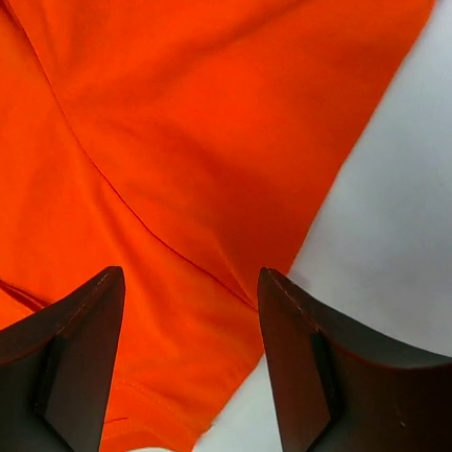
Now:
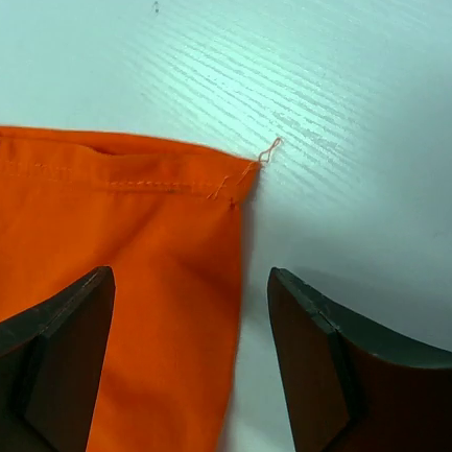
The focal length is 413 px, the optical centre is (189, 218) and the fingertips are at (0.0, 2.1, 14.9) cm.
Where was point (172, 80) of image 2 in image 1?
out of view
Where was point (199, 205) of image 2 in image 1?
out of view
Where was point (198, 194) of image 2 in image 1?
out of view
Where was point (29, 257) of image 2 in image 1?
[139, 6]
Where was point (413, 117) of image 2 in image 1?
out of view
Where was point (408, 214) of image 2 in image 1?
out of view
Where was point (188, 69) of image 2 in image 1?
out of view
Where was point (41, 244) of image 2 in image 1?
out of view
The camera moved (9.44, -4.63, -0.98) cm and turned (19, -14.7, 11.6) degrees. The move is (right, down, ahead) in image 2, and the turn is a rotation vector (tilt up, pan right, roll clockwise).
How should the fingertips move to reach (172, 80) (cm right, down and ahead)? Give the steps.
Match in image 1: out of view, so can't triangulate
Depth ≈ 16.0 cm
Right of the camera = (x - centre x) · depth / focal length = (172 - 189) · 16.0 / 413 = -0.7 cm
Down from the camera = (y - centre y) · depth / focal length = (80 - 218) · 16.0 / 413 = -5.3 cm
Offset = (right, down, depth) - fingertips = (-0.7, -5.3, 16.0) - (0.0, 2.1, 14.9) = (-0.7, -7.4, 1.1) cm
Would the fingertips close on that exact spot? no
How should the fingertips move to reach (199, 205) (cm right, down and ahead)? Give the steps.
Match in image 1: out of view, so can't triangulate
Depth ≈ 15.9 cm
Right of the camera = (x - centre x) · depth / focal length = (199 - 189) · 15.9 / 413 = 0.4 cm
Down from the camera = (y - centre y) · depth / focal length = (205 - 218) · 15.9 / 413 = -0.5 cm
Offset = (right, down, depth) - fingertips = (0.4, -0.5, 15.9) - (0.0, 2.1, 14.9) = (0.4, -2.6, 1.0) cm
Would the fingertips close on that exact spot? no
